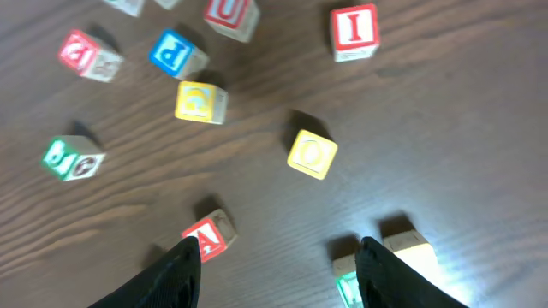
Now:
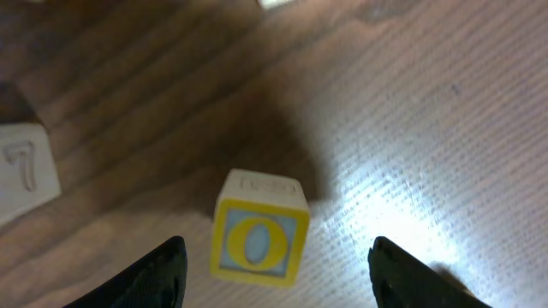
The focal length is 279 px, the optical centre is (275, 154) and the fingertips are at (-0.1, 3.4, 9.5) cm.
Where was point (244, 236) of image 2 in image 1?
[306, 149]
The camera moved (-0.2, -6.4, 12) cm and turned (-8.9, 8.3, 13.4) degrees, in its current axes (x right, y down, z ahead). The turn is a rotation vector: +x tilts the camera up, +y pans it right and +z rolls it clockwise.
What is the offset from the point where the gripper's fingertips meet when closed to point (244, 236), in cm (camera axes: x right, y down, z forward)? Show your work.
Same point in image 1: (306, 149)
Lens distortion: small
Without the rotation = (306, 149) rotated by (8.9, -8.3, -13.4) degrees = (259, 103)
Shift in y = 103 - 236 = -133 px
Pixels from centre = 103 - 154 = -51 px
Depth = (focal length · move down - pixels from centre · move ahead) / shift = (279 · (-6.4) - (-51) · 12) / (-133) = (-1785.6 - (-612)) / (-133) = -1173.6 / (-133) = 8.8 cm
Right of the camera = (x - centre x) · depth / focal length = (244 - 275) · 8.8 / 279 = -1.0 cm
Down from the camera = (y - centre y) · depth / focal length = (236 - 154) · 8.8 / 279 = 2.6 cm
Offset = (right, down, depth) - fingertips = (-1.0, 2.6, 8.8) - (-0.1, 3.4, 9.5) = (-0.9, -0.8, -0.7) cm
Between the fingers? yes
